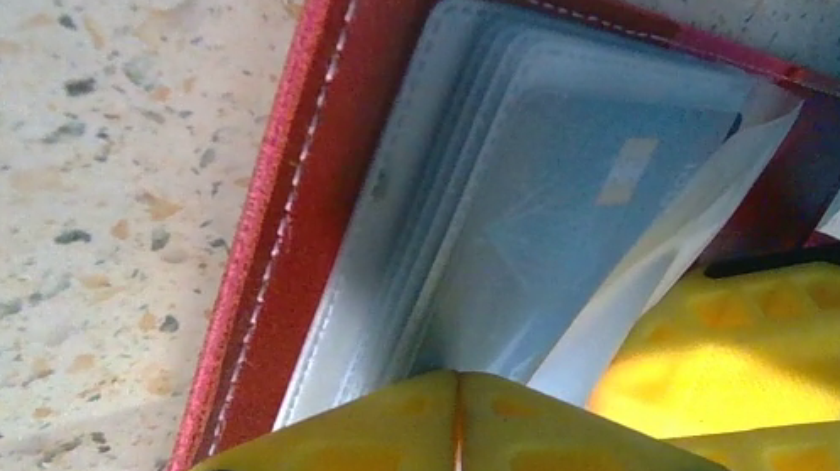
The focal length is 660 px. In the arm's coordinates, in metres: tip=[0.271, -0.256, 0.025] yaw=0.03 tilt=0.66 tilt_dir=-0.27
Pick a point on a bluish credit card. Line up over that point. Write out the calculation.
Bluish credit card: pixel (585, 216)
Going straight down, the gripper lands at: (401, 336)
Offset right in the picture ≈ 0.028 m
Offset up in the picture ≈ 0.016 m
Picture right, in the arm's axes = (cos(yaw), sin(yaw)) = (cos(0.03), sin(0.03)) = (1.000, 0.030)
Picture up, in the arm's axes = (-sin(yaw), cos(yaw)) = (-0.030, 1.000)
Move = offset right × picture right + offset up × picture up = 0.028 × (1.000, 0.030) + 0.016 × (-0.030, 1.000) = (0.028, 0.017) m
Goal = tip + move = (0.271, -0.256) + (0.028, 0.017) = (0.299, -0.239) m
Length of the move = √(0.028² + 0.017²) = 0.033 m
Lined up to begin with (within 0.02 m)? 0.033 ≥ 0.02, so no
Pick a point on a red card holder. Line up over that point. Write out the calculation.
Red card holder: pixel (315, 149)
Going straight down, the gripper lands at: (401, 336)
Offset right in the picture ≈ -0.011 m
Offset up in the picture ≈ 0.044 m
Picture right, in the arm's axes = (cos(yaw), sin(yaw)) = (cos(0.03), sin(0.03)) = (1.000, 0.030)
Picture up, in the arm's axes = (-sin(yaw), cos(yaw)) = (-0.030, 1.000)
Move = offset right × picture right + offset up × picture up = -0.011 × (1.000, 0.030) + 0.044 × (-0.030, 1.000) = (-0.012, 0.044) m
Goal = tip + move = (0.271, -0.256) + (-0.012, 0.044) = (0.259, -0.212) m
Length of the move = √((-0.012)² + 0.044²) = 0.046 m
Lined up to begin with (within 0.02 m)? 0.046 ≥ 0.02, so no
